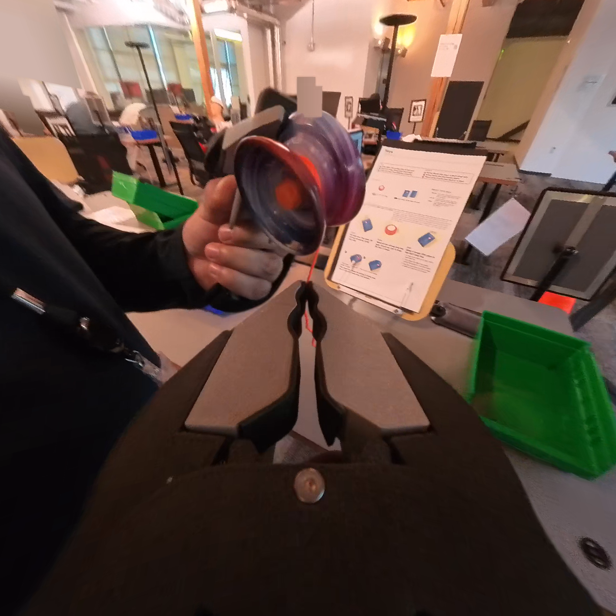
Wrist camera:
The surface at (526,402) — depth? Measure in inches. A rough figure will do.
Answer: About 22 in
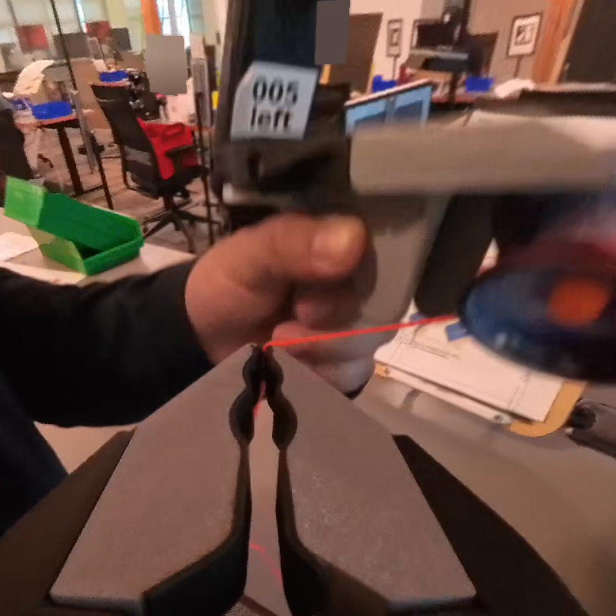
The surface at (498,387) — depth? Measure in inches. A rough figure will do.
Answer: About 28 in
